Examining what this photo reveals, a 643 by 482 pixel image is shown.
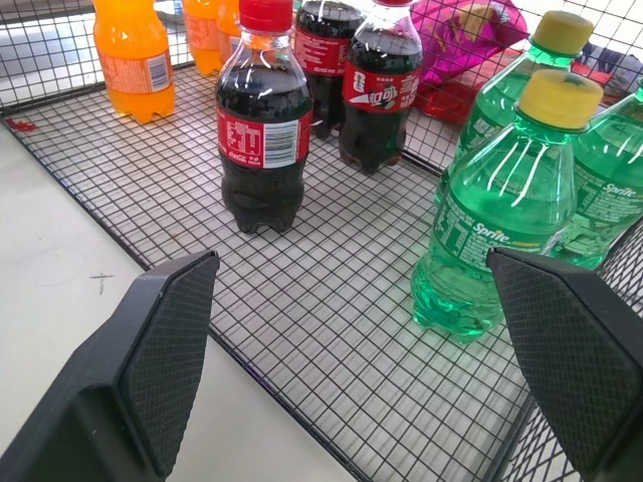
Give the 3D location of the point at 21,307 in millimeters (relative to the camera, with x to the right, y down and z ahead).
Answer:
(-179, 41, 238)

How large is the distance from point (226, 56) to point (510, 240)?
0.350 m

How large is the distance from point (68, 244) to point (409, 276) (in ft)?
0.800

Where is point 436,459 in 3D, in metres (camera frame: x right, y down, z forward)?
(0.062, 0.115, 0.208)

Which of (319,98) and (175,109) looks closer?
(319,98)

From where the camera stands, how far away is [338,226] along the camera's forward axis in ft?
1.064

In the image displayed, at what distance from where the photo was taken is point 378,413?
0.728 feet

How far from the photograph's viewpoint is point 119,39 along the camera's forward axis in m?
0.333

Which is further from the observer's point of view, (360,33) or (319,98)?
(319,98)

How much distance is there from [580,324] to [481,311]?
0.166 m

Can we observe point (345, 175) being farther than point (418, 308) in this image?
Yes

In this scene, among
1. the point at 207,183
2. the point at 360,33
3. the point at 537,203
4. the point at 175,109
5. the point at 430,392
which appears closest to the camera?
the point at 537,203

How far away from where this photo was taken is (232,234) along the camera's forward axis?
30.4cm

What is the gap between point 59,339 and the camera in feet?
0.745

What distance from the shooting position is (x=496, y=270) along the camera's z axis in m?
0.102

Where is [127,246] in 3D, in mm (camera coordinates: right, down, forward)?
(-134, 4, 279)

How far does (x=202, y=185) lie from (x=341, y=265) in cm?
13.9

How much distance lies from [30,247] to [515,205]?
300 millimetres

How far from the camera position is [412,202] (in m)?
0.358

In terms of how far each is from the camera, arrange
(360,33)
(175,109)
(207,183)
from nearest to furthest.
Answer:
(360,33) → (207,183) → (175,109)

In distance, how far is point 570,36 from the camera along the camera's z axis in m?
0.227

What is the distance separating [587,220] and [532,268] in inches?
8.46

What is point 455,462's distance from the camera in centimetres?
20.7
